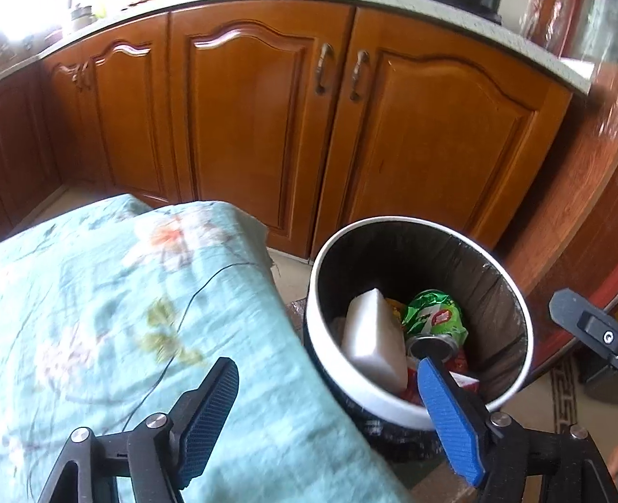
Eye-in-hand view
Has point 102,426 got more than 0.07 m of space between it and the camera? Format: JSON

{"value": true}

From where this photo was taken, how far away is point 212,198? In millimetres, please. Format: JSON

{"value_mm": 782}

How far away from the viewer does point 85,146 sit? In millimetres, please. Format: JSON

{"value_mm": 807}

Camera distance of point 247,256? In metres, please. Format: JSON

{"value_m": 0.255}

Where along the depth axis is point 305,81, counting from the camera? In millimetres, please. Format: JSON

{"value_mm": 520}

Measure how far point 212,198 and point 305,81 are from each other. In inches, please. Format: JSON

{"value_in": 16.0}

